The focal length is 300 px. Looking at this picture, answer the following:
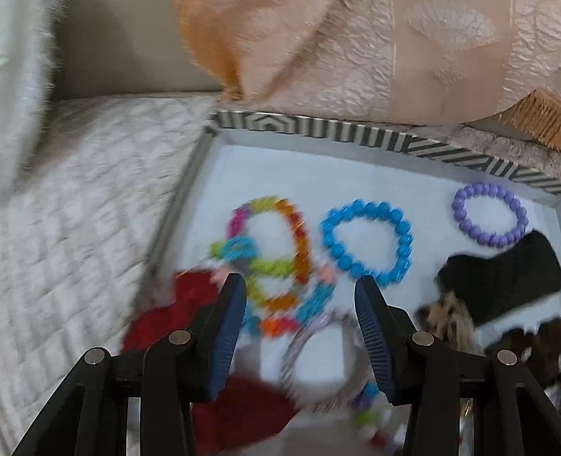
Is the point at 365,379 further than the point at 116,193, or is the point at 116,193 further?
the point at 116,193

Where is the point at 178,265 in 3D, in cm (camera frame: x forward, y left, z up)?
(18.9, 6.8, -2.5)

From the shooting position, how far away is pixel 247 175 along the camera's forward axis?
221 mm

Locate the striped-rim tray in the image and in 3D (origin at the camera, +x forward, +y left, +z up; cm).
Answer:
(399, 141), at (19.4, -8.5, 6.2)

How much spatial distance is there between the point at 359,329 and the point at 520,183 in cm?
18.4

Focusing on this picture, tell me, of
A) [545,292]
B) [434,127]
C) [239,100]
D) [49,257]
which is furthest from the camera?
[239,100]

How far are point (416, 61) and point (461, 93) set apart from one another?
48 millimetres

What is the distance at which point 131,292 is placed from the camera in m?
0.190

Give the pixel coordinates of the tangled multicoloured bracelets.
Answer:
[271, 254]

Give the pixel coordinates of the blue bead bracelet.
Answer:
[368, 242]

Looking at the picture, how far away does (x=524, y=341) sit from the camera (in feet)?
0.429

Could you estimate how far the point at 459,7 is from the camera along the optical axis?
0.470 ft

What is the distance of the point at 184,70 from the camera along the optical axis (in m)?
0.287

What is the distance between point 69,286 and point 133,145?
0.480 feet

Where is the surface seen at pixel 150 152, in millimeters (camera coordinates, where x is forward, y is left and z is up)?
(250, 121, 68)

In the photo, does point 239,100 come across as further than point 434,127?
Yes

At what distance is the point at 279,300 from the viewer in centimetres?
17.2

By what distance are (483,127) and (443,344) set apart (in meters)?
0.263

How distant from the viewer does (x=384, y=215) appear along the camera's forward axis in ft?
0.642

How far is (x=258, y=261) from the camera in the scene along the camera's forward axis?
181 mm
